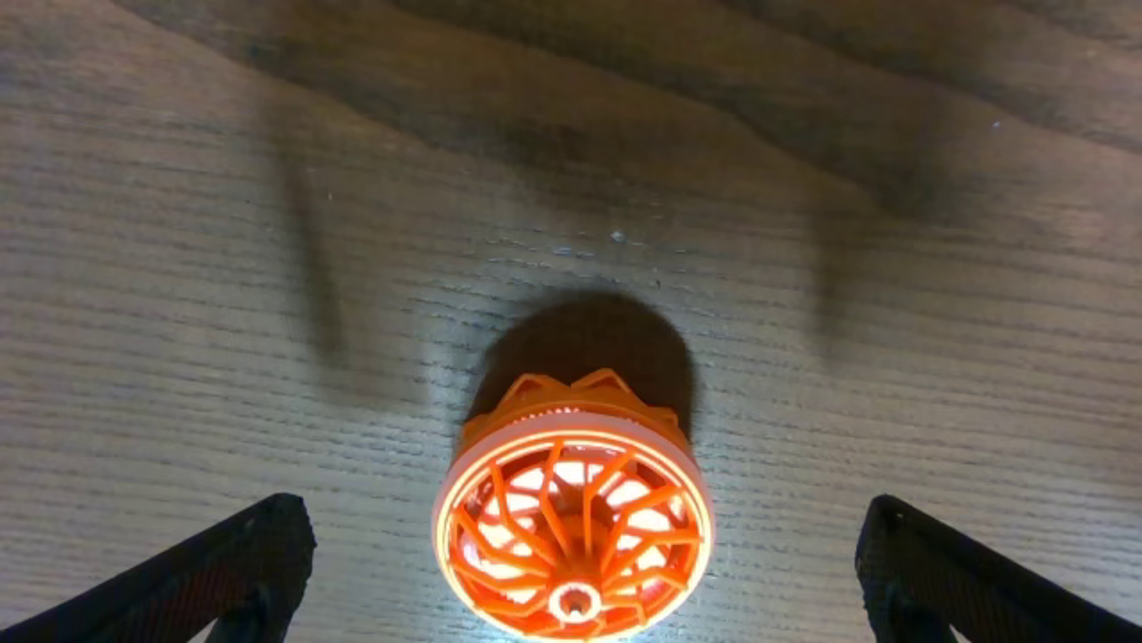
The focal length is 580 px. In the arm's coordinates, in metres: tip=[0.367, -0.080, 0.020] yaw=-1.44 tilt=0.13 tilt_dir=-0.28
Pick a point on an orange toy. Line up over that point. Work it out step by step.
Orange toy: pixel (573, 517)
Where the gripper would land: (567, 501)
Offset right in the image ≈ 0.001 m
Offset up in the image ≈ -0.004 m
Image right, in the arm's axes = (cos(yaw), sin(yaw)) = (cos(-1.44), sin(-1.44)) = (0.130, -0.991)
Image up, in the arm's axes = (-sin(yaw), cos(yaw)) = (0.991, 0.130)
Move = offset right * image right + offset up * image up = 0.001 * (0.130, -0.991) + (-0.004) * (0.991, 0.130) = (-0.004, -0.002) m
Target = tip + move = (0.367, -0.080) + (-0.004, -0.002) = (0.363, -0.082) m
Length of the move = sqrt((-0.004)^2 + (-0.002)^2) = 0.004 m
Lined up to begin with (within 0.02 m)? 0.004 < 0.02, so yes
